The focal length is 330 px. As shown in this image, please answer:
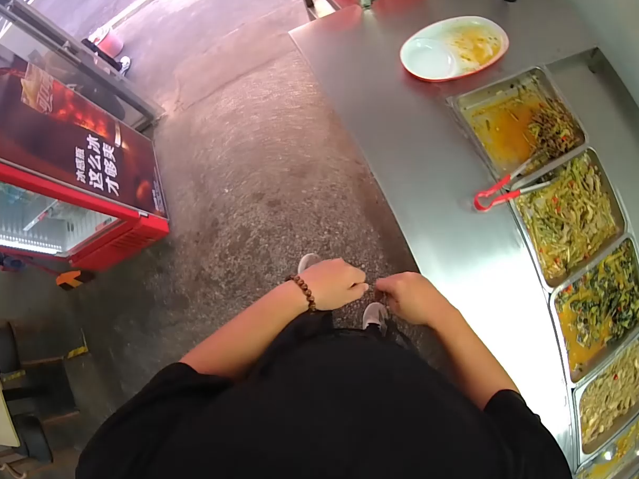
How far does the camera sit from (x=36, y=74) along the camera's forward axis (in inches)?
31.25

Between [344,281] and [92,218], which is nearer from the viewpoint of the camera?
[344,281]

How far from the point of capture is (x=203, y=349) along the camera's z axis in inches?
15.76

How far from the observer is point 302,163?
5.176 feet

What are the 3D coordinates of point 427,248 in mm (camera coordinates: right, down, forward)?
(227, 19, 655)

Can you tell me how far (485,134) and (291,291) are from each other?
0.611 metres

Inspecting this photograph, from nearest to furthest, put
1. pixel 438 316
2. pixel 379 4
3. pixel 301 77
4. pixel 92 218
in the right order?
1. pixel 438 316
2. pixel 379 4
3. pixel 92 218
4. pixel 301 77

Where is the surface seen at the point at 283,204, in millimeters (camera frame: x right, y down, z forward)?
(-175, -171, 1564)

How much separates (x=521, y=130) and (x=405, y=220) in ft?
1.384

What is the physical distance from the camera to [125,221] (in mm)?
1322

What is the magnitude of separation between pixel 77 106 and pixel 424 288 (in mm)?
1505

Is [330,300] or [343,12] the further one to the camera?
[343,12]

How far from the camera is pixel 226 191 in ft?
5.238

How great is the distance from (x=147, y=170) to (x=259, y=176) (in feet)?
2.097

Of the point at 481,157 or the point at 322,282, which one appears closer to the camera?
the point at 322,282

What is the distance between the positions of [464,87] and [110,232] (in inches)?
61.14

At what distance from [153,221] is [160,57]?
4.736 feet

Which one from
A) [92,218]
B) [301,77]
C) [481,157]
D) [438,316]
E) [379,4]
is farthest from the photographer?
[301,77]

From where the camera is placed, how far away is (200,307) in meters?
1.543

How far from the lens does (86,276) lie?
5.604 feet

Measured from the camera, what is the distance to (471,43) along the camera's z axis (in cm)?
69.1

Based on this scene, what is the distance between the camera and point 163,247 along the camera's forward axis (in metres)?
1.651

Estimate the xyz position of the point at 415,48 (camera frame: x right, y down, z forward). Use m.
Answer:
(0.244, -0.453, 0.657)
